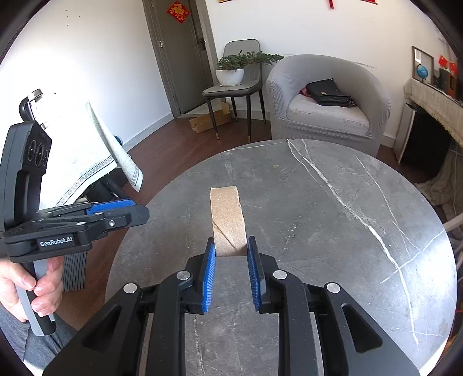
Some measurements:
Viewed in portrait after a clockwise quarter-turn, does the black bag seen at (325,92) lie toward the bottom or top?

bottom

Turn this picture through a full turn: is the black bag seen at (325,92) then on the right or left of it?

right

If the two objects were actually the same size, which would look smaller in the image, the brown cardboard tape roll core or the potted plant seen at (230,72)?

the potted plant

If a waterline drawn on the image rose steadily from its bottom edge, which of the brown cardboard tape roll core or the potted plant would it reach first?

the brown cardboard tape roll core

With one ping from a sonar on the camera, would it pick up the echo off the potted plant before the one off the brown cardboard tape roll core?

no

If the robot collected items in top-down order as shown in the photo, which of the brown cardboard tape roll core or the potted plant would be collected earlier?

the potted plant

